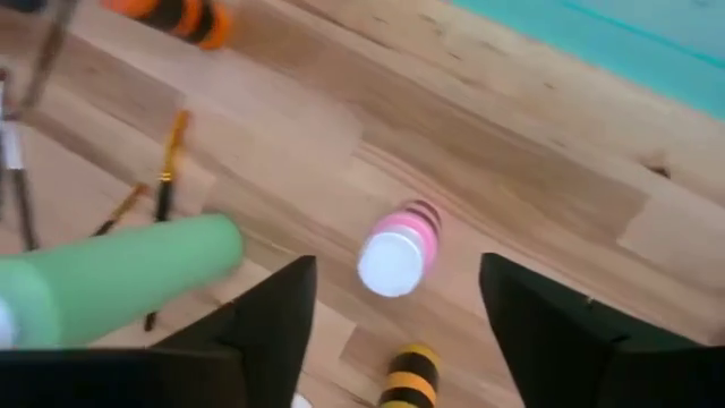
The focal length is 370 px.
### How far away is the pink paint bottle at column 399, row 253 from the hand's fingertips? Measure in cm. Reply in plain English.
Around 3.1 cm to the pink paint bottle at column 399, row 253.

